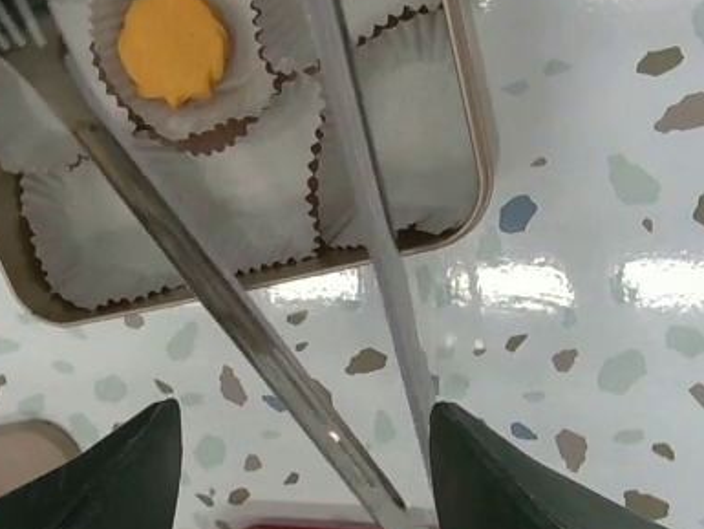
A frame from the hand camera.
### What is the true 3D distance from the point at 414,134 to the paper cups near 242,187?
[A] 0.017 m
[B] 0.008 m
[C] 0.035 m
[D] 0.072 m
D

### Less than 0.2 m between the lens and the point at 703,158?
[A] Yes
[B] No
B

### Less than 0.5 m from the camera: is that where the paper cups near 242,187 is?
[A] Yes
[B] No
A

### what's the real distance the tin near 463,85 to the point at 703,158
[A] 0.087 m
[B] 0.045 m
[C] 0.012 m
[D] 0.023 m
A

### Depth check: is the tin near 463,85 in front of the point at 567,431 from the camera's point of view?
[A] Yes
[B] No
A

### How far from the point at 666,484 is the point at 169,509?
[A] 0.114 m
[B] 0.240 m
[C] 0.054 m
B

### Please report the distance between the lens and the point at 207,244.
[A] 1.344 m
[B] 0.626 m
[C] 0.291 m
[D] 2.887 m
C

